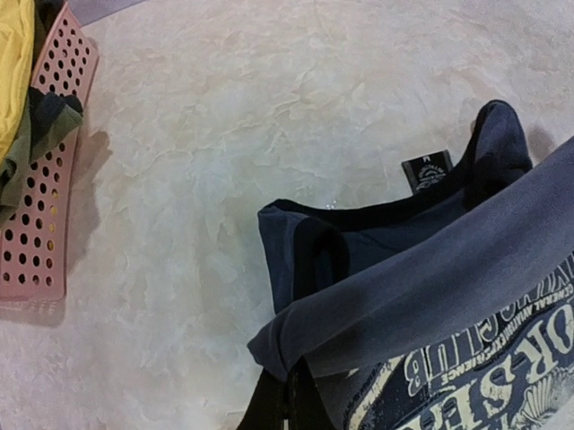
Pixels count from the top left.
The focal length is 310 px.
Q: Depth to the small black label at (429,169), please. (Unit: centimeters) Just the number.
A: 21.2
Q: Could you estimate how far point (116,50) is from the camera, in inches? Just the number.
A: 10.9
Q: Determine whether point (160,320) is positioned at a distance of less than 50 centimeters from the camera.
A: yes
